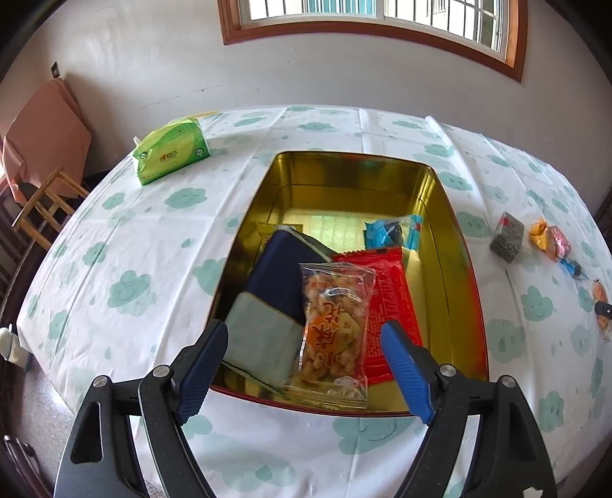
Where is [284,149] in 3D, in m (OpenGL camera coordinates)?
(-0.032, 0.174, -0.342)

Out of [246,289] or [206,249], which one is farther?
[206,249]

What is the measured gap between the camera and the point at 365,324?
14.2 centimetres

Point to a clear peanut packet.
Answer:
(332,325)

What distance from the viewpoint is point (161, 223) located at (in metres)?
0.260

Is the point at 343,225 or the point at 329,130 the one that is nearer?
the point at 343,225

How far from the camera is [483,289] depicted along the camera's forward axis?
183mm

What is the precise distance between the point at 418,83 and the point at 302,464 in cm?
130.6

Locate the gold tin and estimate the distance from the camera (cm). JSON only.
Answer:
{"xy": [455, 245], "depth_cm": 16.8}

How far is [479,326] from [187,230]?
290 mm

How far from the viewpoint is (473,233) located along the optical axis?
0.225m

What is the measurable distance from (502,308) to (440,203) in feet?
0.401

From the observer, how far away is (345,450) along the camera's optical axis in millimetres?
119

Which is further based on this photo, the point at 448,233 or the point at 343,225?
the point at 343,225

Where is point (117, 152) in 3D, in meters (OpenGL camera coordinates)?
(-1.556, 0.897, -1.344)

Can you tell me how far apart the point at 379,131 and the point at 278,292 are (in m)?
0.377

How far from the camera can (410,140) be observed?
36.0 centimetres

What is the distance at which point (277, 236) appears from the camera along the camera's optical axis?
7.08 inches

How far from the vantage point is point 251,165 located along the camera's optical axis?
1.049ft
